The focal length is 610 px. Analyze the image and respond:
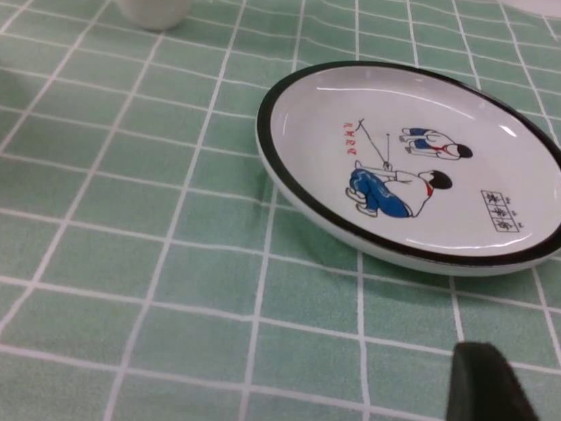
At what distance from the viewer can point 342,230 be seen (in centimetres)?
29.6

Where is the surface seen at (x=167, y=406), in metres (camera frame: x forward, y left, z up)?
(0.237, 0.043, -0.075)

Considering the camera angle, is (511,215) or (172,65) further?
(172,65)

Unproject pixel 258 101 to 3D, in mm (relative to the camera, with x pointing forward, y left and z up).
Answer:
(405, 14, 71)

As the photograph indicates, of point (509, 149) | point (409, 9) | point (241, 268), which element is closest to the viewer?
point (241, 268)

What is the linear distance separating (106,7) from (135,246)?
245mm

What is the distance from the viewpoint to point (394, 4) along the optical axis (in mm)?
559

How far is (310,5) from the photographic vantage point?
0.526 metres

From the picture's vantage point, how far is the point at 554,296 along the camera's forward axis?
312mm

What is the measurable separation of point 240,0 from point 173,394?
36.3 cm

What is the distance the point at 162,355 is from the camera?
0.832 ft

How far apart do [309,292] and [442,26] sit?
0.347 metres

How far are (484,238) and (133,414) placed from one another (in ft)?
0.660

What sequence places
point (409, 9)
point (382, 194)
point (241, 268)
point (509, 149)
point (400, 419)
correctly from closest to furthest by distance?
point (400, 419), point (241, 268), point (382, 194), point (509, 149), point (409, 9)

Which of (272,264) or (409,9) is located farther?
(409,9)

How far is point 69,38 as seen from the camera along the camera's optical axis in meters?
0.425

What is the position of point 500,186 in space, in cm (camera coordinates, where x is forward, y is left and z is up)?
(36.6, -13.3, 1.5)

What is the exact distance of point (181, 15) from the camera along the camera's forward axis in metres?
0.450

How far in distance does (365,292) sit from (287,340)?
0.165 ft

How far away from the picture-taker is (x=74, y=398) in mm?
234

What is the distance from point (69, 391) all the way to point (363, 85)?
0.272m

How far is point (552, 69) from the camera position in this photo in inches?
20.24

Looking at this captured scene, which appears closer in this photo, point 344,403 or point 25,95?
point 344,403
